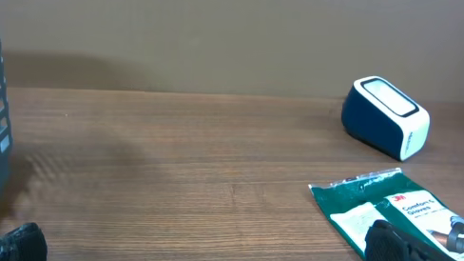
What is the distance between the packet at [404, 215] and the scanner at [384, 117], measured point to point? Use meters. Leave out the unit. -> 0.171
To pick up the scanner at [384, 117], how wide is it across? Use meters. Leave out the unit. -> 0.134
